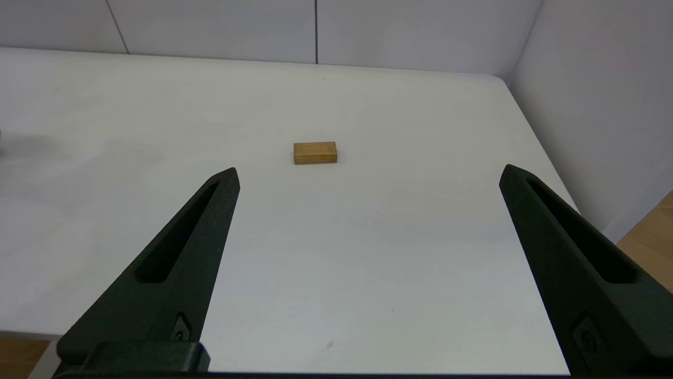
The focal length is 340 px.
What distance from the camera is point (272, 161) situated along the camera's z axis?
1.500 ft

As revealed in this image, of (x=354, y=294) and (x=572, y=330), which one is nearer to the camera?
(x=572, y=330)

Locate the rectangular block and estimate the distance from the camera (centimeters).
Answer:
[314,152], 45.0 centimeters

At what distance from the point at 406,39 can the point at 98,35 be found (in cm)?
60.6

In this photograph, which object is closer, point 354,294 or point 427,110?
point 354,294

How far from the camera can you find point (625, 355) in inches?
2.58

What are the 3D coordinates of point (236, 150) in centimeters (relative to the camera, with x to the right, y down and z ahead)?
(-14.0, -5.7, 47.3)

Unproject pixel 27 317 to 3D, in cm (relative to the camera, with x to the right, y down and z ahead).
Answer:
(-27.4, 11.2, 30.0)

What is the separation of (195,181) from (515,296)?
1.246 feet

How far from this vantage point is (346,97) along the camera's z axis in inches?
22.89

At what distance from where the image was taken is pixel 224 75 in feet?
2.08

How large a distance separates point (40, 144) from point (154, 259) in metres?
0.55

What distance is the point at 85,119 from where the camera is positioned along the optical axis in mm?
527

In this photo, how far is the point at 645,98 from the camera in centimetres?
36.4

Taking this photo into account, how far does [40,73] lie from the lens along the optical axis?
638mm

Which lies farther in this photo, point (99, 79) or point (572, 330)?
point (99, 79)

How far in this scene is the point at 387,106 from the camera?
56.1 cm

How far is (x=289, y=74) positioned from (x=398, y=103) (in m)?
0.22
